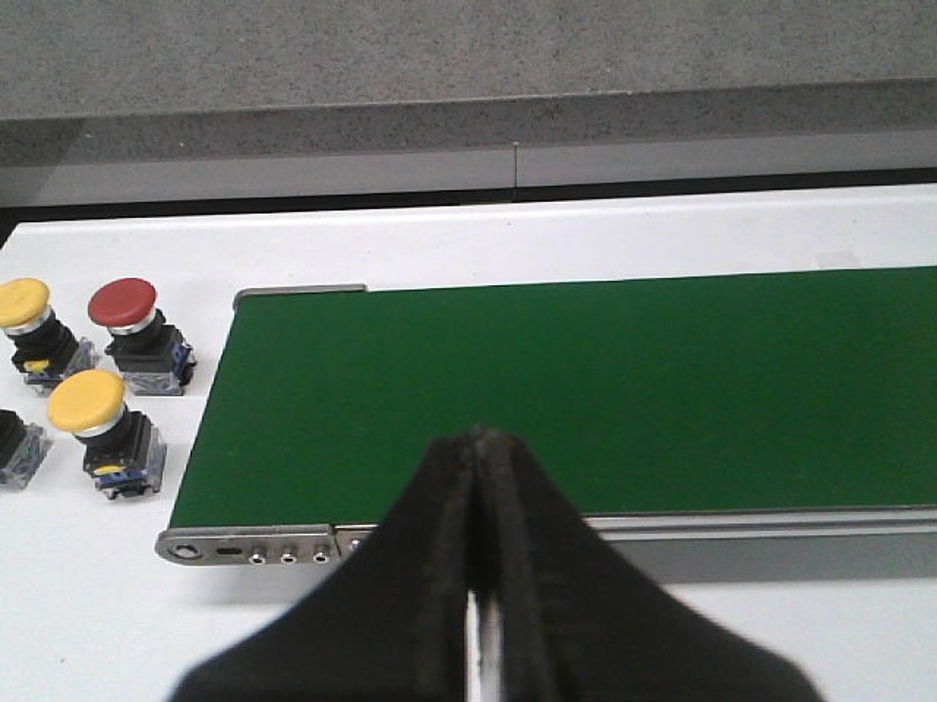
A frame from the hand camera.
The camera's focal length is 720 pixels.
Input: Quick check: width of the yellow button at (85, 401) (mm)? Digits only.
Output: 37
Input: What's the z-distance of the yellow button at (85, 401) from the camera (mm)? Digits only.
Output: 369
